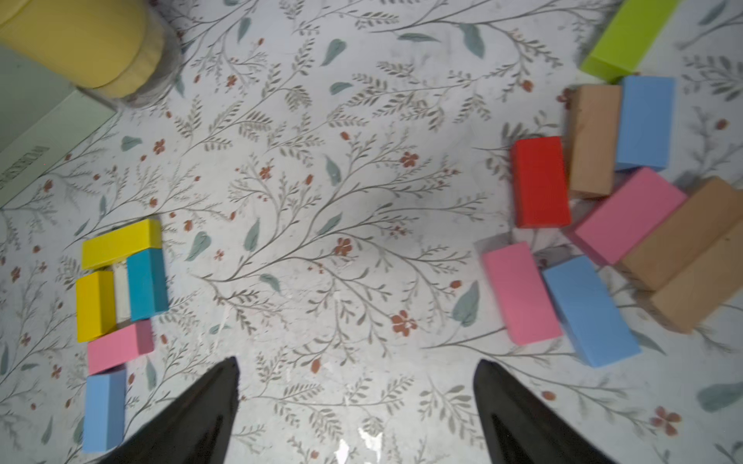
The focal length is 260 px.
From end to end, how long is the pink rectangular block at (x=127, y=343)?
=> 0.066 m
What is the distance between the camera and the yellow block at (x=109, y=248)?
=> 0.269 m
Tell me if the pink rectangular block at (x=127, y=343) is wider than 0.05 m. (yes/no)
=> no
Measure how far the yellow block at (x=109, y=248) and the light blue block at (x=594, y=326) are from each other.
=> 0.422 m
